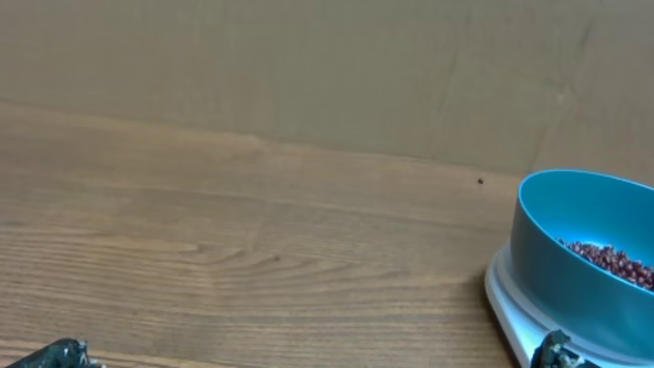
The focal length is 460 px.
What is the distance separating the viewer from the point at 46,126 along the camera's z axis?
555 mm

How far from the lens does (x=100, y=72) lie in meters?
0.58

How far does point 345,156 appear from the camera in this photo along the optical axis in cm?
60.8

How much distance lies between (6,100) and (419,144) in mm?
549

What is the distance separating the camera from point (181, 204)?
17.58 inches

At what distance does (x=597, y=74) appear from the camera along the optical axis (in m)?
0.58

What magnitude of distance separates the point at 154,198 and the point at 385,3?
339mm

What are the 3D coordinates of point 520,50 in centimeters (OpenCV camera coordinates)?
(23.5, -16.1, 57.1)

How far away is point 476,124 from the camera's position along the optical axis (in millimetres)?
615

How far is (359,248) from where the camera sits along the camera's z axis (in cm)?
42.8

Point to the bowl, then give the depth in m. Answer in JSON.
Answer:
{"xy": [629, 303], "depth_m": 0.262}

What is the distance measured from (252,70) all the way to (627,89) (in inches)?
18.63

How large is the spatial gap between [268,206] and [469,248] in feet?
0.67

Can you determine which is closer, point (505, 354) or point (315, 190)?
point (505, 354)

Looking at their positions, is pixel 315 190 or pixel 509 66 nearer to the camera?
pixel 315 190

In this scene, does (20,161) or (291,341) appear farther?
(20,161)

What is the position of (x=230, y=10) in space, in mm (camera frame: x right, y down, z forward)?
(-114, -203, 549)

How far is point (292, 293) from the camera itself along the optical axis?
36.0 cm
